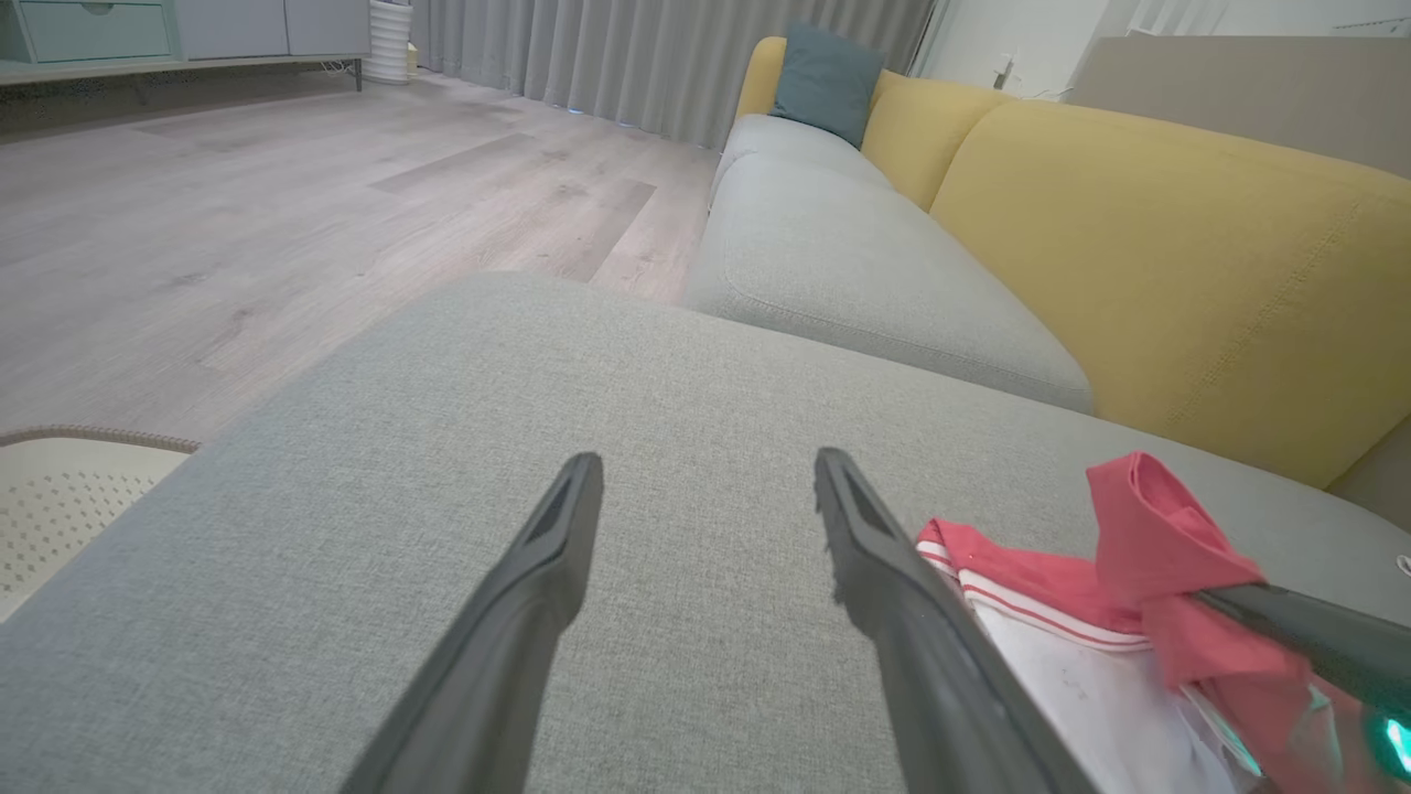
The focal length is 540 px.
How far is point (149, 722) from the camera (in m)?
0.165
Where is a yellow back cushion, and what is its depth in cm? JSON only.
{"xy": [1203, 249], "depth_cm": 66.7}
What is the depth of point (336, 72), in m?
2.642
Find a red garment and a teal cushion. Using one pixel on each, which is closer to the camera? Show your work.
Red garment: at (1169, 555), depth ≈ 19.0 cm
Teal cushion: at (830, 64), depth ≈ 243.3 cm
Comparison: 19.0 < 243.3
Closer: red garment
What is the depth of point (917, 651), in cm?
6.7
